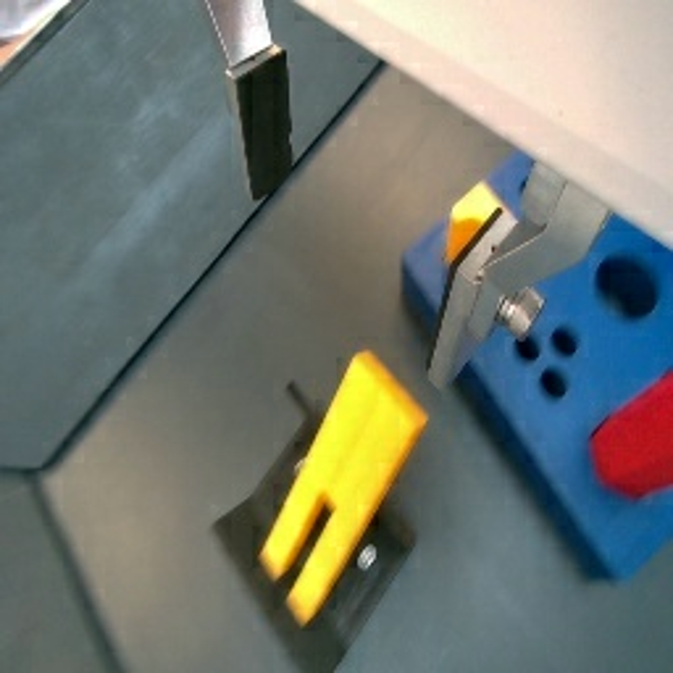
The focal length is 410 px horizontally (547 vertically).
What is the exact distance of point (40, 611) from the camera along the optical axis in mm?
337

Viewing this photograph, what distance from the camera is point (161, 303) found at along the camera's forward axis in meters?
0.417

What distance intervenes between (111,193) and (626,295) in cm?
46.4

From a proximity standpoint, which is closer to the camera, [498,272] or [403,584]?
[498,272]

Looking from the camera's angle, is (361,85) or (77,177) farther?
(361,85)

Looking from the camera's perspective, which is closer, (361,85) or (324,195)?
(324,195)

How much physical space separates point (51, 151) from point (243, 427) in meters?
0.258

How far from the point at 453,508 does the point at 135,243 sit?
347 millimetres

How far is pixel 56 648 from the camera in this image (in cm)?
32.6

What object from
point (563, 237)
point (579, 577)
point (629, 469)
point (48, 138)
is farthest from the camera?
point (48, 138)

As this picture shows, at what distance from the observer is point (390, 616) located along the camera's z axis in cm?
31.5

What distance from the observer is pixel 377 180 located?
434mm

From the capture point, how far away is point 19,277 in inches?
14.67

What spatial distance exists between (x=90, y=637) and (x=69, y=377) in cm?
17.7

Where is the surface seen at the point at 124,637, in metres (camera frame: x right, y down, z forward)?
(-0.173, 0.191, 0.344)

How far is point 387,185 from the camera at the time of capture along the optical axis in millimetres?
430

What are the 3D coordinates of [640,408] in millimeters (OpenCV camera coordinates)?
(173, 30, 225)

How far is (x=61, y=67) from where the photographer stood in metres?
0.366

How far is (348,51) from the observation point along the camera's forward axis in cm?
45.9

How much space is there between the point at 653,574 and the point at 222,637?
328mm

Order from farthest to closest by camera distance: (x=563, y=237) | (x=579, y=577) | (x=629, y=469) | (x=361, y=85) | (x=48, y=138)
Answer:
1. (x=361, y=85)
2. (x=48, y=138)
3. (x=579, y=577)
4. (x=629, y=469)
5. (x=563, y=237)

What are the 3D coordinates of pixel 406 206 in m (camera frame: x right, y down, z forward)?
(0.079, -0.100, 0.419)

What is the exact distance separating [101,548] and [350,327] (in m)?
0.275
